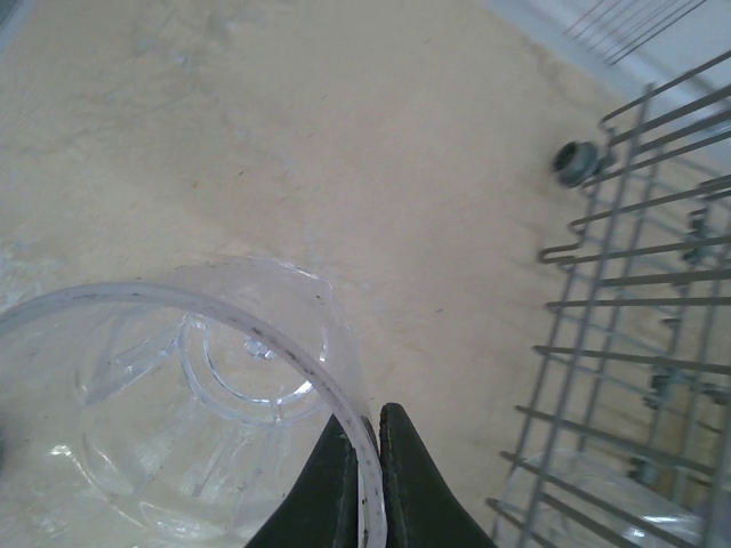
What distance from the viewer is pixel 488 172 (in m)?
0.333

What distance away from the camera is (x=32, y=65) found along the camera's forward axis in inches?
9.88

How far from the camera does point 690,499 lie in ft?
1.089

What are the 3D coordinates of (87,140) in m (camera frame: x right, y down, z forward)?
(-0.158, -0.075, 0.255)

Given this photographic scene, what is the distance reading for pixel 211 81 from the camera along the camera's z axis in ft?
0.918

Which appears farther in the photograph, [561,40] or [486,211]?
[561,40]

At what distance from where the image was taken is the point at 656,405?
0.352 m

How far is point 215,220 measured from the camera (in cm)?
27.1

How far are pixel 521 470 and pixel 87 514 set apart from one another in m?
0.271

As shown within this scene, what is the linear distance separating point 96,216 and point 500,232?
26.7cm

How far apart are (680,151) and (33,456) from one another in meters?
0.522

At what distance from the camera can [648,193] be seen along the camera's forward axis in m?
0.374

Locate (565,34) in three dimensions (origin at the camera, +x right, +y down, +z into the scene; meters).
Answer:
(0.181, -0.208, 0.388)

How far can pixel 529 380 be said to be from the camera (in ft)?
1.063

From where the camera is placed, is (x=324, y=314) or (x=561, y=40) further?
(x=561, y=40)

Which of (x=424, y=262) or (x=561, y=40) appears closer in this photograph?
(x=424, y=262)

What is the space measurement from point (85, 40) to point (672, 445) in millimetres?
506

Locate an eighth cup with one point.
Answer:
[171,378]
